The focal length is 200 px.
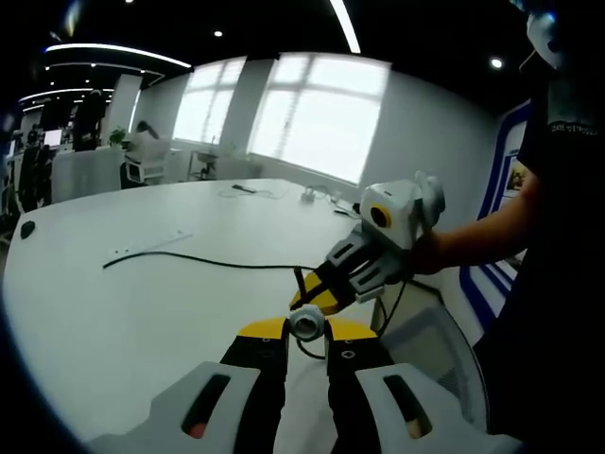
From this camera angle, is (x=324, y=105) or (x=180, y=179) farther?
(x=180, y=179)

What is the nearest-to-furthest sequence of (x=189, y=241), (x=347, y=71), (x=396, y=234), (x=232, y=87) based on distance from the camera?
(x=396, y=234)
(x=189, y=241)
(x=347, y=71)
(x=232, y=87)

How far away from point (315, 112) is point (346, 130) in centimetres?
51.8

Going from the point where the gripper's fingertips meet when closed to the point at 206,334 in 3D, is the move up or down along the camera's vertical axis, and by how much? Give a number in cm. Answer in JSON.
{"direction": "down", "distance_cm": 12.2}

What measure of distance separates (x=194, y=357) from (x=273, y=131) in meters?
2.909

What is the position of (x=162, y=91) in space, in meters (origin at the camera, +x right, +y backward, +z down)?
(-4.126, -3.529, -3.963)

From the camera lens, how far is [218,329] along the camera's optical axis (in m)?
0.302

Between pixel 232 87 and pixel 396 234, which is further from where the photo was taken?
pixel 232 87

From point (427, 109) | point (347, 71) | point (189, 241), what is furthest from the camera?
point (347, 71)

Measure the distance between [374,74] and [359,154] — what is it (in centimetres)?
116.5

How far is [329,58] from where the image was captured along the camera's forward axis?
203.7 cm

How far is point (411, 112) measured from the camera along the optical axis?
181.6cm

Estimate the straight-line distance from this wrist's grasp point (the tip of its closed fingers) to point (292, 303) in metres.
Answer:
0.107

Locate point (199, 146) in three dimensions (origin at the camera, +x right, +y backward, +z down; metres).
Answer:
(-2.060, -3.238, -1.620)

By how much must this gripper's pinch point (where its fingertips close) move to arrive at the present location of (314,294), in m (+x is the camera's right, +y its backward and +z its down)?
(0.005, -0.097, 0.013)

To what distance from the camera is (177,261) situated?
0.426 m

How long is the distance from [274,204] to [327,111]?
71.95 inches

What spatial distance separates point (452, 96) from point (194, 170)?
412.1cm

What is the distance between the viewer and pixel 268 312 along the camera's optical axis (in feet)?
1.262

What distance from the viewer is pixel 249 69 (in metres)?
2.542

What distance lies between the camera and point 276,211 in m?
1.042

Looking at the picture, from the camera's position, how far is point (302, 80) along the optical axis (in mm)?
2279

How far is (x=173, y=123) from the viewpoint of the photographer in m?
3.480

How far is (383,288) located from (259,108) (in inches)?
125.66

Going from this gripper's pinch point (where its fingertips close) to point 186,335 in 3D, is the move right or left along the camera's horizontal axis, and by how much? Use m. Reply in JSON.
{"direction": "left", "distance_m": 0.207}

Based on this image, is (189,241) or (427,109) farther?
(427,109)

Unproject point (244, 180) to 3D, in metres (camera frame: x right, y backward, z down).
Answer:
(-0.534, -1.631, -0.428)
